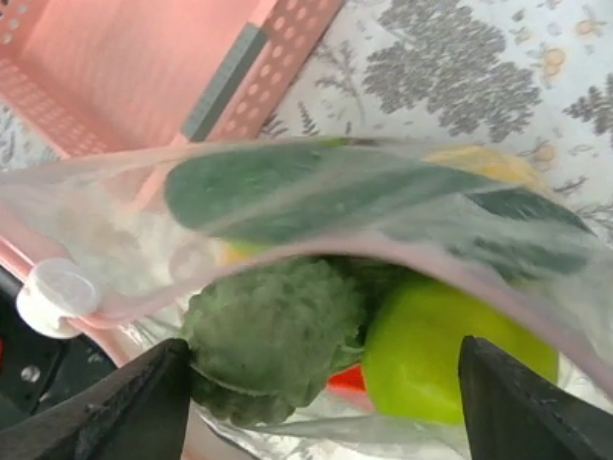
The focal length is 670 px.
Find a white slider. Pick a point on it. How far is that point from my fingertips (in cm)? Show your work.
Where the fingertips would meet: pixel (324, 354), depth ≈ 14.9 cm
White slider: pixel (57, 296), depth ≈ 14.0 cm
Ahead = object depth − fingertip depth = 14.0 − 14.9 = -0.9 cm
Right of the fingertips ≈ -5.6 cm
Down from the fingertips ≈ -1.3 cm
Straight-line distance = √(ahead² + right² + down²) = √((-0.9)² + (-5.6)² + (-1.3)²) = 5.8 cm
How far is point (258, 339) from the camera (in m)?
0.147
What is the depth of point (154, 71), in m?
0.536
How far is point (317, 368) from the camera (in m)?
0.158
